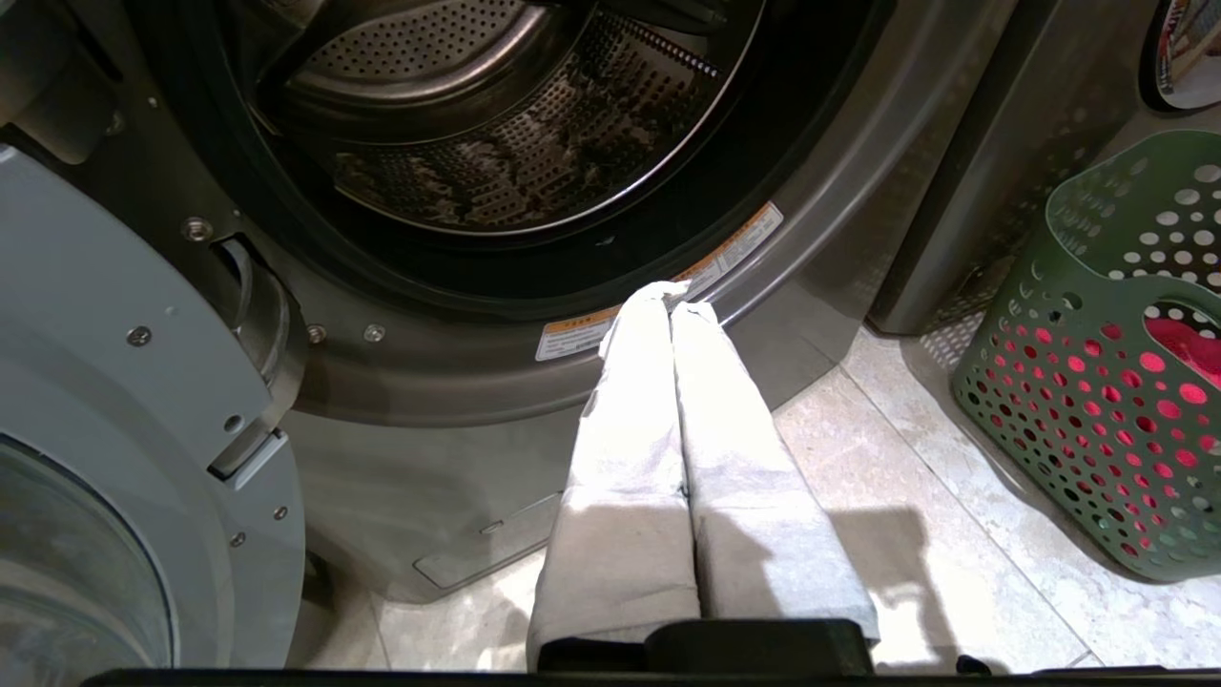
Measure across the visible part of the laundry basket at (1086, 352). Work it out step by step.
True span ≈ 39.8 cm
Endpoints: (1086, 171), (1086, 530)
Span in the image = 530 − 171 = 359 px
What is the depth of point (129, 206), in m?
0.263
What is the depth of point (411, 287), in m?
0.382
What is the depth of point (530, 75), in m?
0.724
